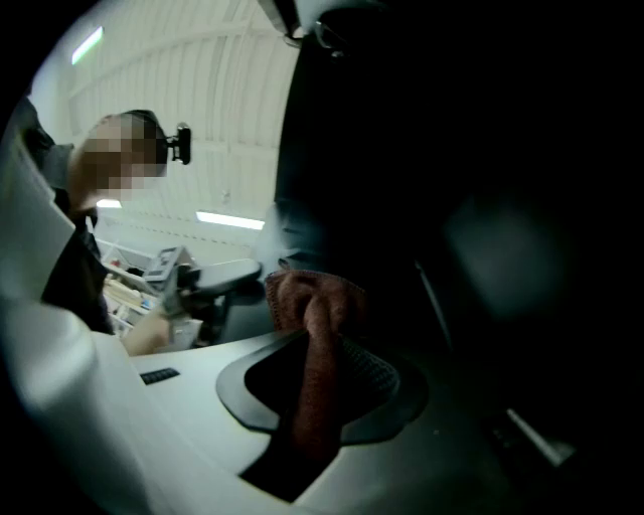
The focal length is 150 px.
Estimate the camera's range to the point at (257, 151). Round it. -> about 5ft
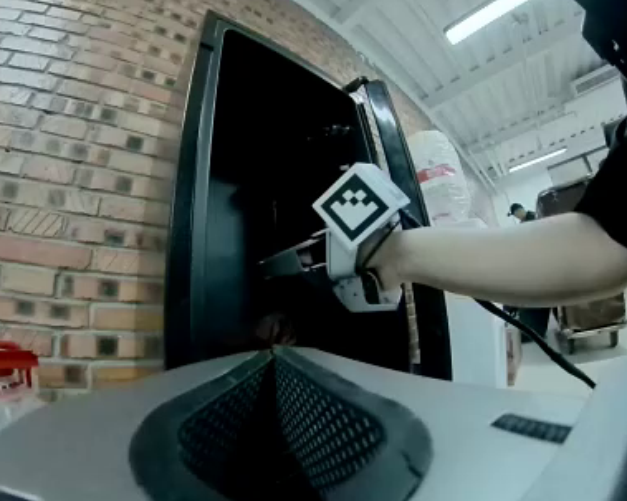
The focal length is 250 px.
Estimate the camera's range to the fridge located at (242, 197). Round it. -> about 2ft
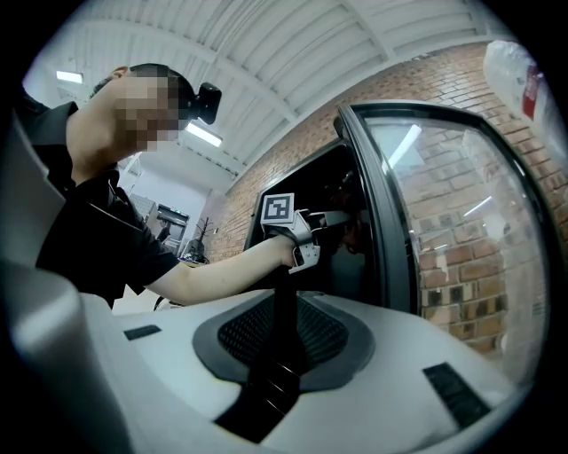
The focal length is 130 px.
Estimate the camera's range to the point at (239, 205). Round it. -> about 6ft
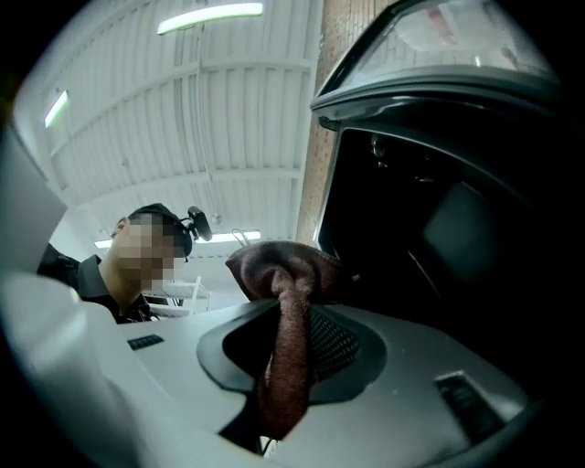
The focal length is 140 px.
Estimate the camera's range to the point at (234, 128). Round it. -> about 5ft
